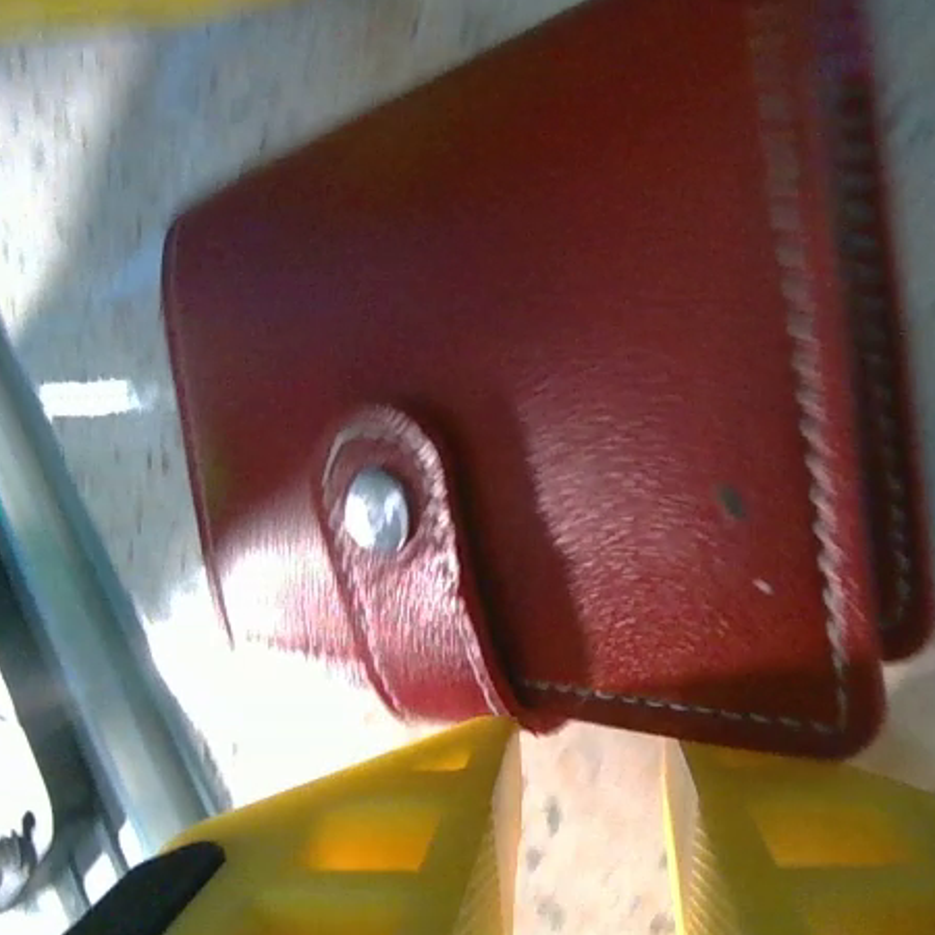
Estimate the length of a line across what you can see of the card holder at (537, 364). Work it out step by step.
Physical size ≈ 7.0 cm
Edges: (501, 44), (580, 719)
Size in pixels = √((580 - 501)² + (719 - 44)²) = 680 px
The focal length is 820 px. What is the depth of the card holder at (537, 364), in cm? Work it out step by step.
Depth = focal length · physical size / size in pixels = 820 · 7.0 / 680 = 8.4 cm
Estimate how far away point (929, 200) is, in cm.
7.9
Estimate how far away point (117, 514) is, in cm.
18.2
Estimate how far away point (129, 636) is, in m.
0.188
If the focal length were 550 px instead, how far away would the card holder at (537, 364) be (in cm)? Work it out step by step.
Depth = focal length · physical size / size in pixels = 550 · 7.0 / 680 = 5.7 cm
